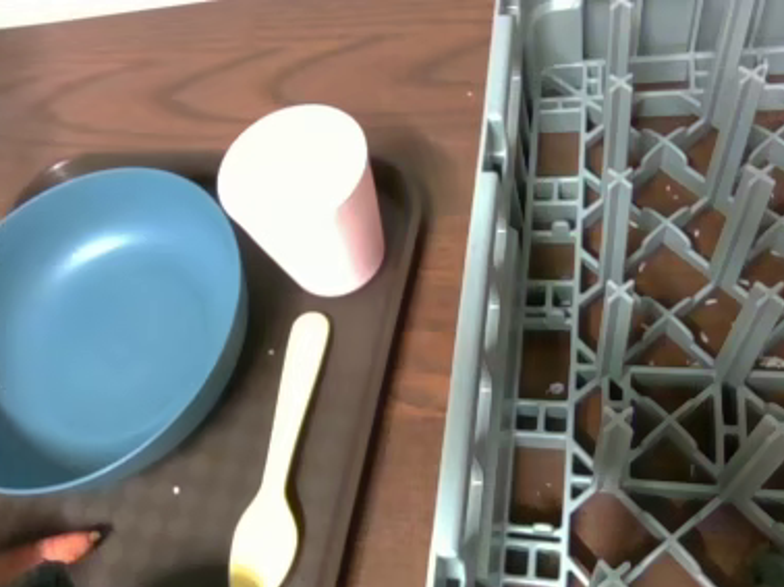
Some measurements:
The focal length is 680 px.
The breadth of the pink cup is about 7.0 cm.
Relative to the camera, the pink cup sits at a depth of 33.0 cm.
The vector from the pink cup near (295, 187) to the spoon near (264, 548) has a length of 17.8 cm.
